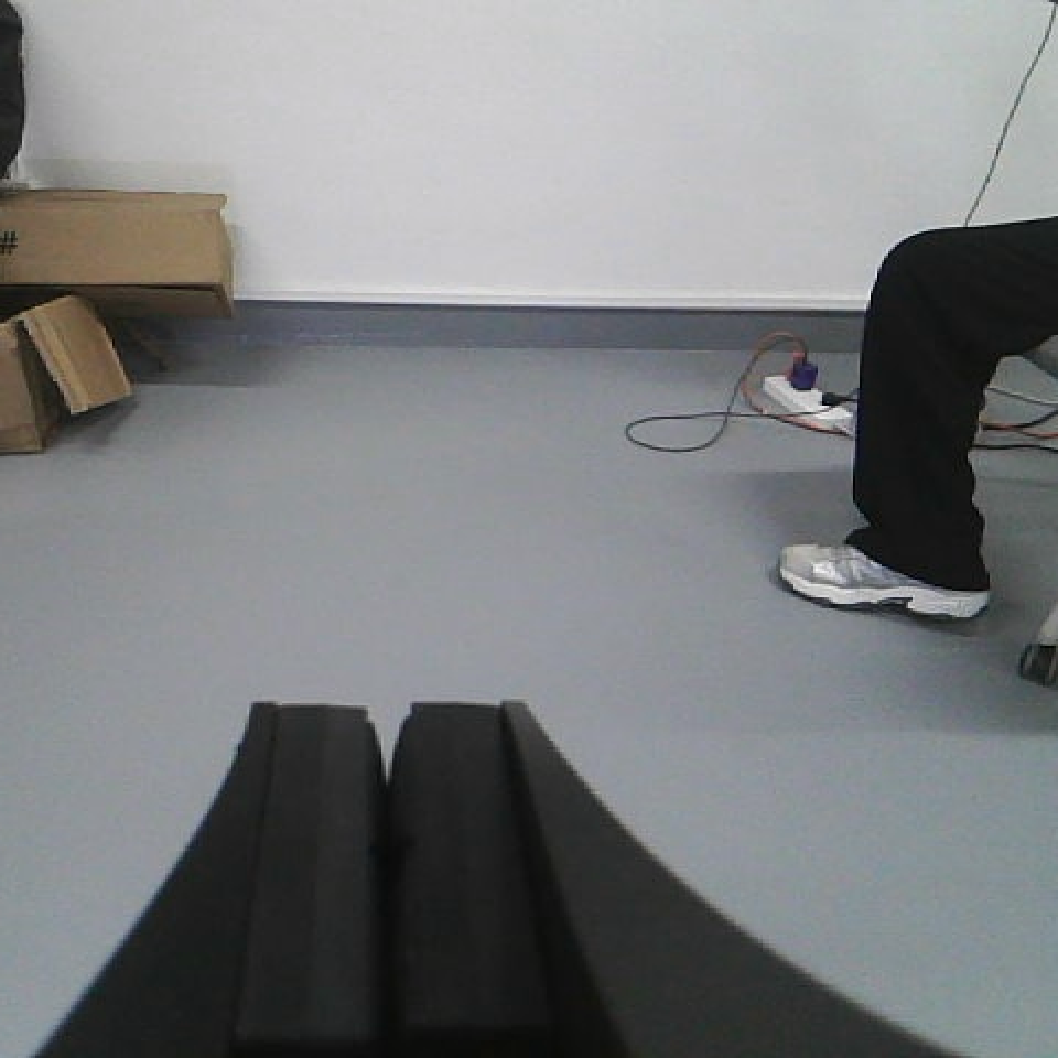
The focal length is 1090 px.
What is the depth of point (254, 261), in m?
2.51
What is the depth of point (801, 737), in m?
1.47
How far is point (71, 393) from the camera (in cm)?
204.2
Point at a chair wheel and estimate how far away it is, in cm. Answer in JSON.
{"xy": [1041, 662], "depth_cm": 156.5}
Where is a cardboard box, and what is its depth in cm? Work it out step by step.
Pixel: (135, 252)
Edges: (99, 309), (101, 192)
Size in pixels = sqrt((101 - 99)**2 + (309 - 192)**2) = 117 px
True size ~ 25.1 cm
Distance from the camera = focal length * true size / size in pixels = 1090 * 25.1 / 117 = 233.8 cm
